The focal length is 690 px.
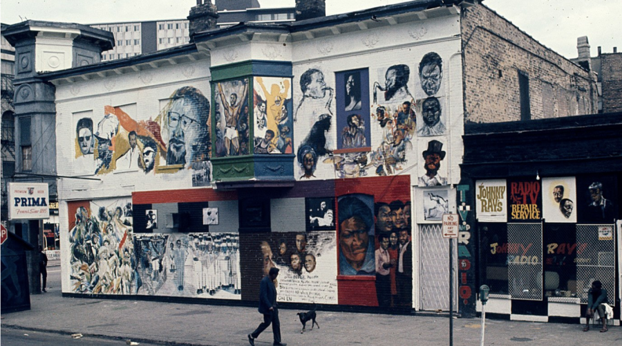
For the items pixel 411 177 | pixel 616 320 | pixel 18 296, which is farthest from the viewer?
pixel 18 296

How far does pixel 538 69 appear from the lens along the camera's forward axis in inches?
893

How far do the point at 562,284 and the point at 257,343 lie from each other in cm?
743

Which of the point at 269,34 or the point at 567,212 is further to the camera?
the point at 269,34

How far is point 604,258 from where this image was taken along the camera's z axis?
16156 mm

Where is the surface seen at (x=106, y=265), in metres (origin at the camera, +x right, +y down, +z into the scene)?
(-7.56, 3.41, 25.50)

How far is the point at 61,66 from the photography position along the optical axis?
1070 inches

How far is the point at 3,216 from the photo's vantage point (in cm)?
3781

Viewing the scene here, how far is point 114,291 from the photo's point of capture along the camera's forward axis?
25.2m

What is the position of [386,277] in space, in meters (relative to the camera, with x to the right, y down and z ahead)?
(2.08, 2.86, 19.02)

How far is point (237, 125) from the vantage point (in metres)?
20.6

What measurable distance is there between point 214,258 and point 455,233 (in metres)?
11.1

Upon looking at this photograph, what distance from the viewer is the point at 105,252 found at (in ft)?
83.7

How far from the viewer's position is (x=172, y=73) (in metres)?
23.5

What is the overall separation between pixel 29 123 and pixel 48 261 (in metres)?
24.9

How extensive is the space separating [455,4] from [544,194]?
534 cm

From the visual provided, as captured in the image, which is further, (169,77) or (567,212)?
(169,77)

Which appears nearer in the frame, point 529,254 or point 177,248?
point 529,254

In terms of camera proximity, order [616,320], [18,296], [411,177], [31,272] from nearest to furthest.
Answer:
[616,320]
[411,177]
[18,296]
[31,272]

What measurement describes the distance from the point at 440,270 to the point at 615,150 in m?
5.30

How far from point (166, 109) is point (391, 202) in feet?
29.4

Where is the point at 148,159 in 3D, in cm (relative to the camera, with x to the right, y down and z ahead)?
(-567, -47, 2406)

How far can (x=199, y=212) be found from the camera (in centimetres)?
2289
